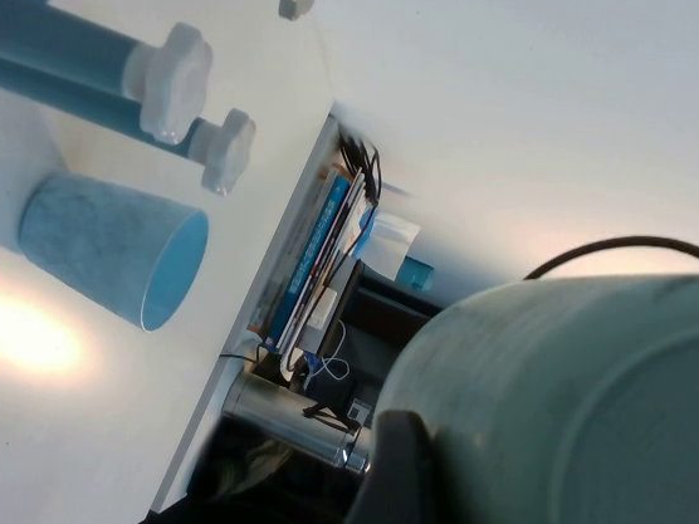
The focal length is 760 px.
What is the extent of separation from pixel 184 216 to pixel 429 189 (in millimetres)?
403

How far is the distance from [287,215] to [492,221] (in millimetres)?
195

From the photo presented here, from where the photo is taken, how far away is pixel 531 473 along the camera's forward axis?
0.081m

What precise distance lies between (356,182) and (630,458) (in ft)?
1.834

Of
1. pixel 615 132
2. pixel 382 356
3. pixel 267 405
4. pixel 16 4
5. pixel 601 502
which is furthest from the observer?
pixel 382 356

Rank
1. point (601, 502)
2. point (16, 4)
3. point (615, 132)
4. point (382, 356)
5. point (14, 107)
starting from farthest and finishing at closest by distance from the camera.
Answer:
point (382, 356) > point (615, 132) > point (14, 107) > point (16, 4) > point (601, 502)

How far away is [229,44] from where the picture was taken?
16.36 inches

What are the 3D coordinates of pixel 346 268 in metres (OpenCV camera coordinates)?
(-0.003, 0.005, 0.662)

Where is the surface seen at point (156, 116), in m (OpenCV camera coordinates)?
(-0.043, -0.032, 0.169)

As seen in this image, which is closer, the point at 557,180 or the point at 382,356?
the point at 557,180

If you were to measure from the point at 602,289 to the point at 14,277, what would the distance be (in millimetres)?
278

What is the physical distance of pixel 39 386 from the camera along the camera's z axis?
364 mm

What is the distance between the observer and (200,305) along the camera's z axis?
0.526 m

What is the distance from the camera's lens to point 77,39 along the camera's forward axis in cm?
17.5

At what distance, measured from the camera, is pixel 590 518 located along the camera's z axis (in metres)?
0.078

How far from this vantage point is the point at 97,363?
413 millimetres

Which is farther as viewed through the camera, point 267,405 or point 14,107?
point 267,405

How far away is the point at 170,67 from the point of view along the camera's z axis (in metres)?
0.168

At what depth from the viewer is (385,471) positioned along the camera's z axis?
3.63 inches

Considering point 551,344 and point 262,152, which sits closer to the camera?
point 551,344

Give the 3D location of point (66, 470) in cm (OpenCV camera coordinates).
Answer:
(-15.9, 11.8, 42.5)

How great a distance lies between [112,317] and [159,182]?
3.04 inches

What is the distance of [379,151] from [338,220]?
0.257ft
